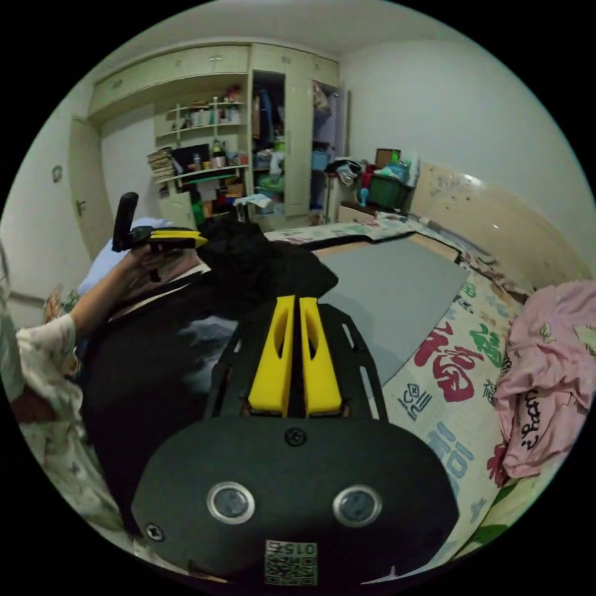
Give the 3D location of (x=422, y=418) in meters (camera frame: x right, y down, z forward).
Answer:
(0.290, 0.268, 0.287)

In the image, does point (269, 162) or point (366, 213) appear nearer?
point (366, 213)

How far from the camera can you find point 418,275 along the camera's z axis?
772mm

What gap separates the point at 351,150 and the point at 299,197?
57.70 inches

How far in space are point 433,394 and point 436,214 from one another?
2.469 m

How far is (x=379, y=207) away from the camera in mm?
2084

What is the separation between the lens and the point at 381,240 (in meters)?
1.155

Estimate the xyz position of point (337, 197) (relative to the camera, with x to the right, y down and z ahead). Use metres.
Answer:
(0.695, -1.746, 2.625)

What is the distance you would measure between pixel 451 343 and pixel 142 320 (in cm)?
108.0

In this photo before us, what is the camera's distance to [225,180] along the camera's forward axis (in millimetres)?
2733

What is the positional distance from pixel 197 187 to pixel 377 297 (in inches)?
139.59

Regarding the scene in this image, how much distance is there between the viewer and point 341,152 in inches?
107.08

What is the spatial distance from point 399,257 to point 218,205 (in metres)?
3.414

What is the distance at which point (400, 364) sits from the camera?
39.5cm

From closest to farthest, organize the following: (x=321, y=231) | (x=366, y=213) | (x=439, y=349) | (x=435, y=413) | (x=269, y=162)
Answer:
(x=435, y=413)
(x=439, y=349)
(x=321, y=231)
(x=366, y=213)
(x=269, y=162)

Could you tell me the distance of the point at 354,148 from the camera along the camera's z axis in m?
2.516

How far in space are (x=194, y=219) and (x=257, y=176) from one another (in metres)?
1.411

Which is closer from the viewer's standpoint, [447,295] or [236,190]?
[447,295]

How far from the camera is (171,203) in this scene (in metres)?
2.228

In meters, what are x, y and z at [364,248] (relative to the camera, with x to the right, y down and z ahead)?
(0.418, -0.325, 0.997)

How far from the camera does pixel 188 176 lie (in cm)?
219.3

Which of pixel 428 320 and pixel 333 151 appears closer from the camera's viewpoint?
pixel 428 320

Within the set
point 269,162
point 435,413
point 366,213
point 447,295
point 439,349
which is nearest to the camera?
point 435,413
